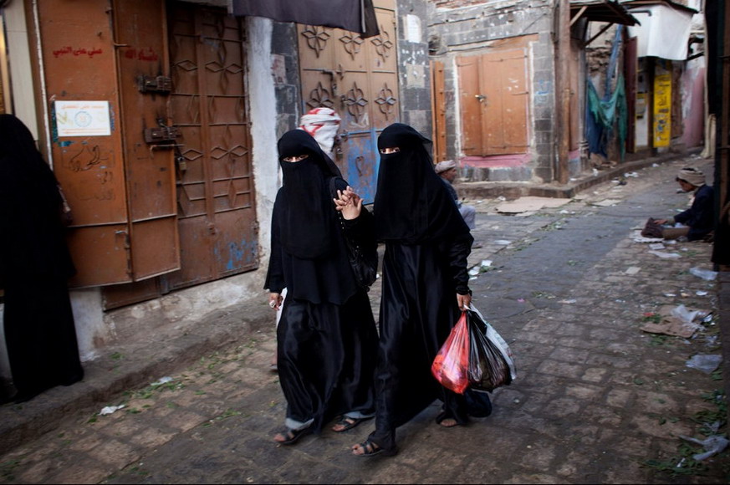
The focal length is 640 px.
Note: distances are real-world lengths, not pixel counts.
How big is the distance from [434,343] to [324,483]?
92 cm

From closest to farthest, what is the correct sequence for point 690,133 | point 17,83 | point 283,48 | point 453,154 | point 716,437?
1. point 716,437
2. point 17,83
3. point 283,48
4. point 453,154
5. point 690,133

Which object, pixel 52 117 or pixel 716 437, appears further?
pixel 52 117

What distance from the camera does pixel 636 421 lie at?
3.49 metres

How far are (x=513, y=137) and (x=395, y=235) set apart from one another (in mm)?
10418

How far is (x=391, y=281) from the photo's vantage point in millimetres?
3480

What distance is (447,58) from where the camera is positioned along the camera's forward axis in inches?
541

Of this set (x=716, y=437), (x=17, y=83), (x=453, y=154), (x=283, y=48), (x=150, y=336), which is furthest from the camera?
(x=453, y=154)

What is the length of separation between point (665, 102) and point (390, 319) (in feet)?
56.9

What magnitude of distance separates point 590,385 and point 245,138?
3.74 m

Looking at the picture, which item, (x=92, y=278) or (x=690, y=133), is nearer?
(x=92, y=278)

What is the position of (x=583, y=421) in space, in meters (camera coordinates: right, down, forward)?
(1.21, 0.99, 3.55)

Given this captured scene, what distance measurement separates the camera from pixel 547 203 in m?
11.8

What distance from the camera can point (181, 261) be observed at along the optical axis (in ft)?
17.8

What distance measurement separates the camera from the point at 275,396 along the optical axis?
13.9 ft

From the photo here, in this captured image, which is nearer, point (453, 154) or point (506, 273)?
point (506, 273)

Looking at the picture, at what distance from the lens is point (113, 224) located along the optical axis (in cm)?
473

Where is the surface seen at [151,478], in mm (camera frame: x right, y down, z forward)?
(-1090, 1208, 3273)

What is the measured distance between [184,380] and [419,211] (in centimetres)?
236

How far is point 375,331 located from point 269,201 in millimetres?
2739

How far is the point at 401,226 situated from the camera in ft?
11.2

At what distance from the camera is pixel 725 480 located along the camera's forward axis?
2873 millimetres

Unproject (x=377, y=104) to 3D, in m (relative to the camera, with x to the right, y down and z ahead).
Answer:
(0.15, -1.64, 7.65)
